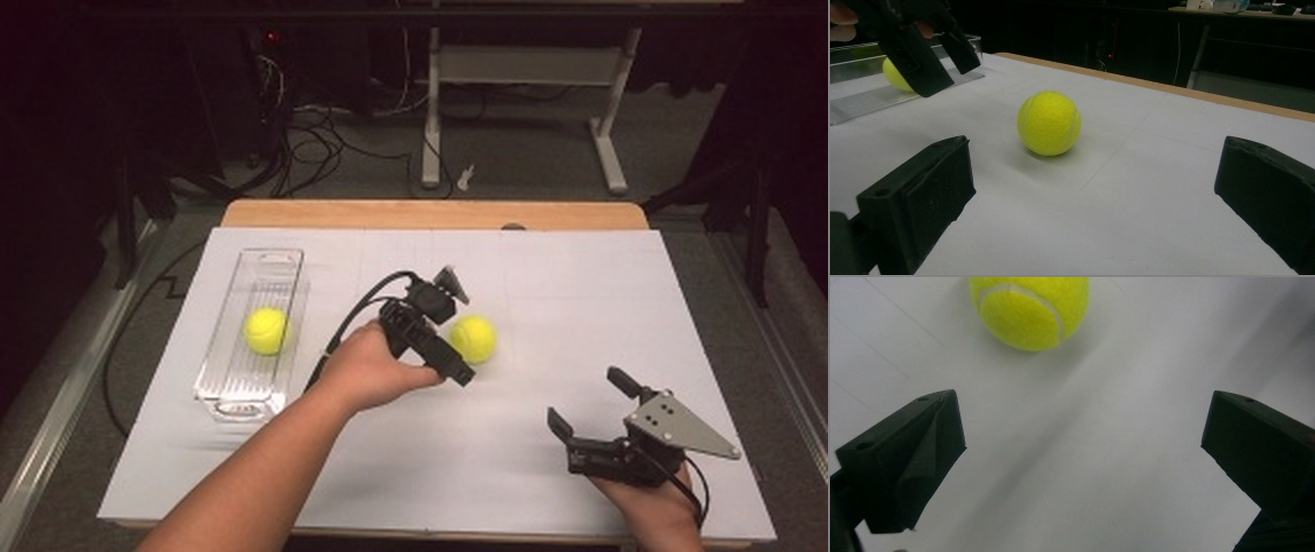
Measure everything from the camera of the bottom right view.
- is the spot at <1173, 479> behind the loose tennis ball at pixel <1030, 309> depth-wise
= yes
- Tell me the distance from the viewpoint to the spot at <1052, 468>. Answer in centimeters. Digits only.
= 18.1
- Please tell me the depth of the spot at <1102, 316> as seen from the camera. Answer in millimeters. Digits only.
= 188
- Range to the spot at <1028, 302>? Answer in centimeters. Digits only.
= 12.0
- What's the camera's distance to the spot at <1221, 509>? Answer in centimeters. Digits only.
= 20.7
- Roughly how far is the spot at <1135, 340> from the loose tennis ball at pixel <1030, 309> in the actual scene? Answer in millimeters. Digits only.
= 99
